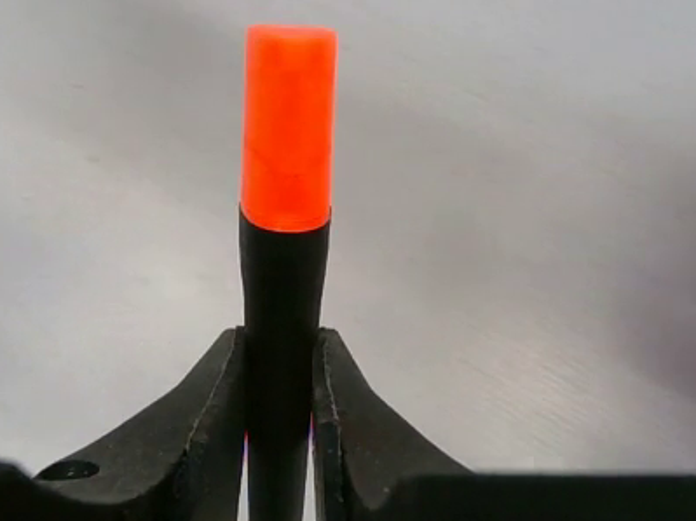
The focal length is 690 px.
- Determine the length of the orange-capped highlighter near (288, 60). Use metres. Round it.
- approximately 0.03 m
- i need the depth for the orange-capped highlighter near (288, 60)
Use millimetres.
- approximately 106 mm
